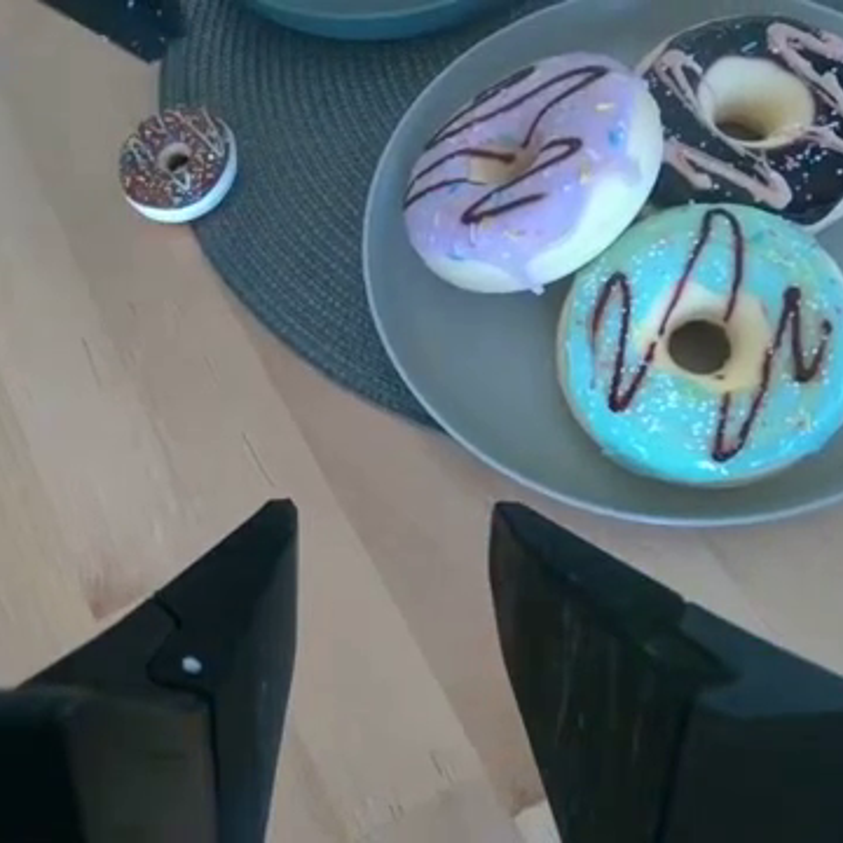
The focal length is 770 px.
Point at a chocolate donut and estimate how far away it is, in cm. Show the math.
Position in the image: (179, 155)
Edge pixels: (120, 165), (235, 165)
Span in the image = 235 − 120 = 115 px
Real span ≈ 4.9 cm
Distance from the camera = focal length × real span / span in the image = 770 × 4.9 / 115 = 32.8 cm
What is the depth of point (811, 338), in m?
0.206
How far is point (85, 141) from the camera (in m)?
0.335
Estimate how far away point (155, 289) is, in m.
0.303
